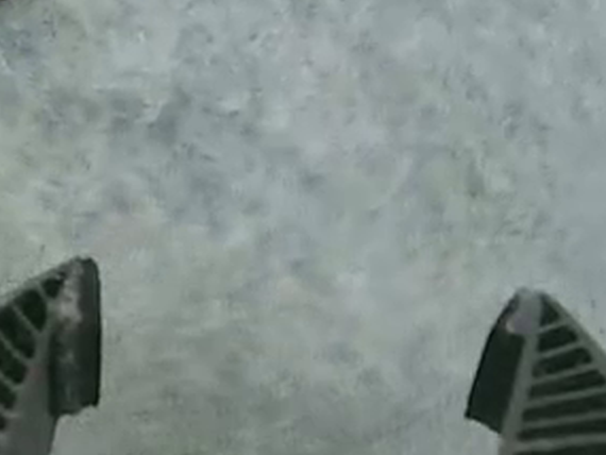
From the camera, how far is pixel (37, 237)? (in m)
I'd estimate 0.27 m.
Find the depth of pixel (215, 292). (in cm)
The camera is 29 cm from pixel (215, 292).
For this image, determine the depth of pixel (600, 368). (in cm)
Around 11 cm.
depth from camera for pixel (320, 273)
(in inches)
Maybe 12 in.
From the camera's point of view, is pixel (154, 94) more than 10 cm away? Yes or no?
yes
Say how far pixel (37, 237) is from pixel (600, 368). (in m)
0.19 m or so.
